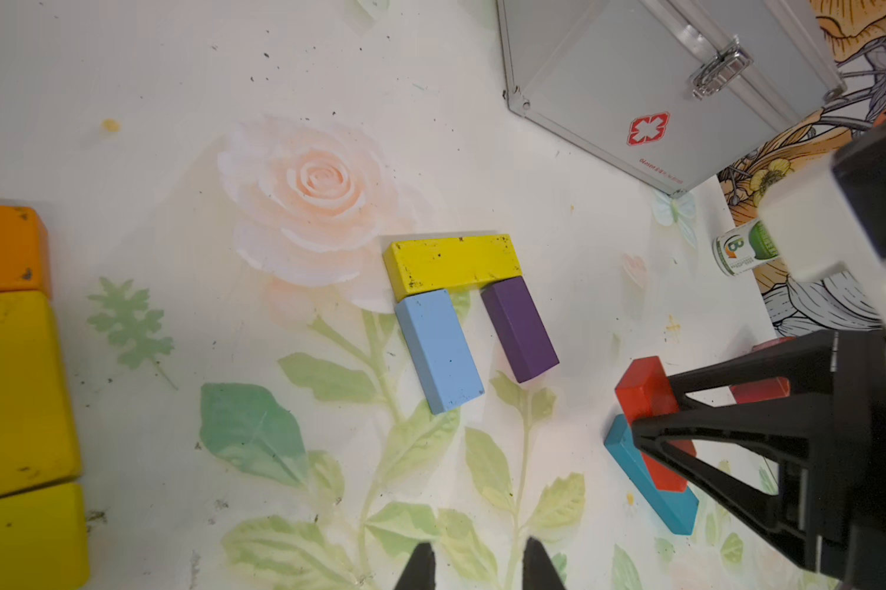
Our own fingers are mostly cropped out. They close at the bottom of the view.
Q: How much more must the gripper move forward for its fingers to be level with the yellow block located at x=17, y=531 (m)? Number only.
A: 0.02
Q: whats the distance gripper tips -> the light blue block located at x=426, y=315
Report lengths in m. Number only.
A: 0.14
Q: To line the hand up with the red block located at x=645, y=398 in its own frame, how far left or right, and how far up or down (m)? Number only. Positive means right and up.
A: (0.08, -0.03)
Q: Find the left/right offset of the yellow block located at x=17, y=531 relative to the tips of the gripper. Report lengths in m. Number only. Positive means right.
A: -0.14
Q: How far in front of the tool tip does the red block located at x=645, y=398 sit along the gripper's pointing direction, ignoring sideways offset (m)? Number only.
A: 0.11
